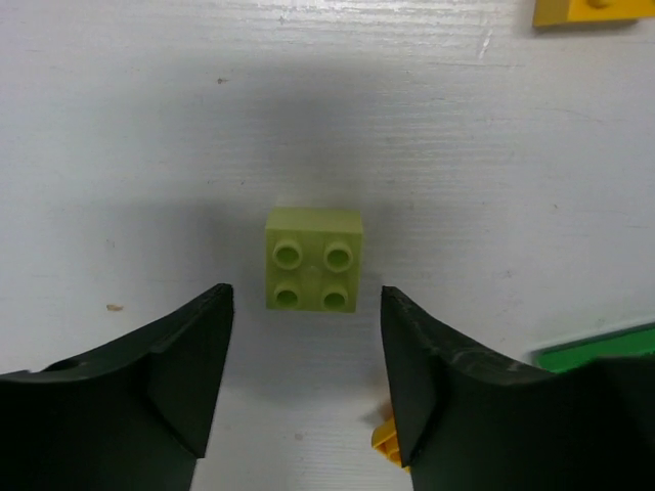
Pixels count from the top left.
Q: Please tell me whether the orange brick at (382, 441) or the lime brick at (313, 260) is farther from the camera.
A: the orange brick
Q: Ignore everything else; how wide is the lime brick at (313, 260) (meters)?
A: 0.031 meters
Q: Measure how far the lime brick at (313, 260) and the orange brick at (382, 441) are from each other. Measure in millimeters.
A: 94 millimeters
